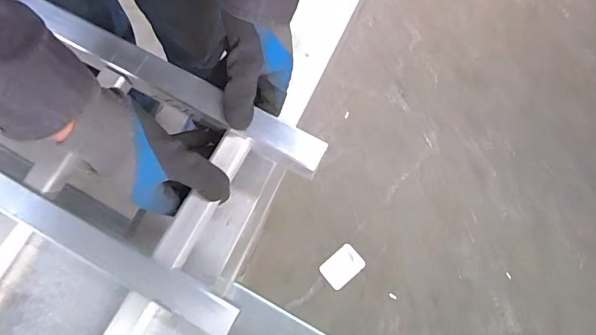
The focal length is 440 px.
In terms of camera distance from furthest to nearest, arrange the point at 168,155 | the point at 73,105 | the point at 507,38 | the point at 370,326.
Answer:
1. the point at 507,38
2. the point at 370,326
3. the point at 168,155
4. the point at 73,105

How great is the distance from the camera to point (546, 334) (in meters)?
1.046

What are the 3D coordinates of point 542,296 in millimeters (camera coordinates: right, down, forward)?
(585, 309, 1062)

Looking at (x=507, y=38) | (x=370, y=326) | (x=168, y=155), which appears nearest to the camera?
(x=168, y=155)

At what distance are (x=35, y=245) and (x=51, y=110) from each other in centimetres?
15.8

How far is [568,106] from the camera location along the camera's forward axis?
1146 millimetres

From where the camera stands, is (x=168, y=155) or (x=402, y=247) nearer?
(x=168, y=155)

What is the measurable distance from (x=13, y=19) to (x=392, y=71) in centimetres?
97.9

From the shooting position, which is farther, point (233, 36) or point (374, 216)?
point (374, 216)

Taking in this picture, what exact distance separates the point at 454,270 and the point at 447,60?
54.1 cm

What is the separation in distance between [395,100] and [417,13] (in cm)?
25.9

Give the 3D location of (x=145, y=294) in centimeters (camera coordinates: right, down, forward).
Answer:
(-12.8, 10.6, 37.1)

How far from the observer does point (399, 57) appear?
3.827 ft

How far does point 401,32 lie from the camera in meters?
1.180

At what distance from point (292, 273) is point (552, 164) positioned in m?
0.706

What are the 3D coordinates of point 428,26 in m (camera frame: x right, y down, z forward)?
(0.349, -0.377, 1.188)

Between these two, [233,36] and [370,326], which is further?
[370,326]

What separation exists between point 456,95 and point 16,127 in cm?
104.4

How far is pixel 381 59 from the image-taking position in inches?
45.77

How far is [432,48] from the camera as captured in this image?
3.866 feet

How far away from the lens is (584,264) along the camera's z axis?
1081mm

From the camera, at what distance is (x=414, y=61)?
1170 mm

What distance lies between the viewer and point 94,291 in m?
0.393
